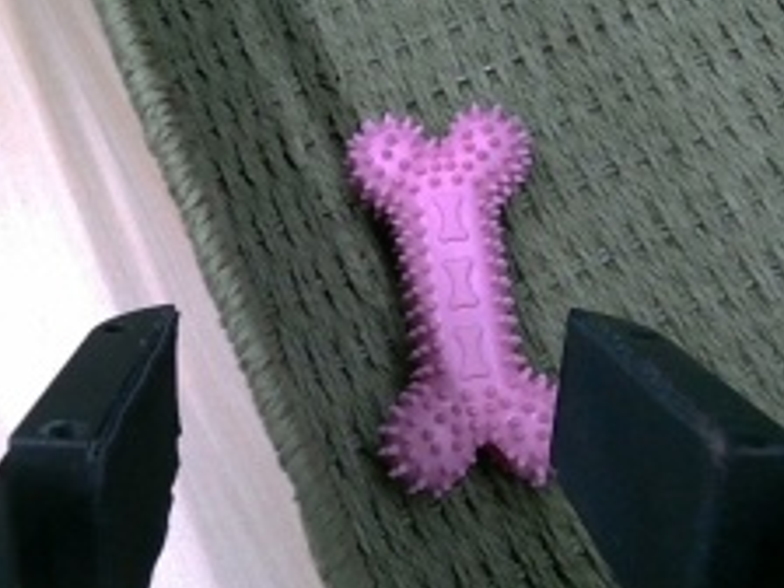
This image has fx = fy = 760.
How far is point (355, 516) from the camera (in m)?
0.238
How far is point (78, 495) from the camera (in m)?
0.071
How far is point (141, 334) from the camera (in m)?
0.093
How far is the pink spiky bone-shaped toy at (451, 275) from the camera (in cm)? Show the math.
True span ~ 10.0 cm
Opposite edges: (438, 136), (471, 467)
Apparent span = sqrt((471 - 438)**2 + (467 - 136)**2) = 333 px
Depth = focal length * true span / apparent span = 760 * 10.0 / 333 = 22.8 cm
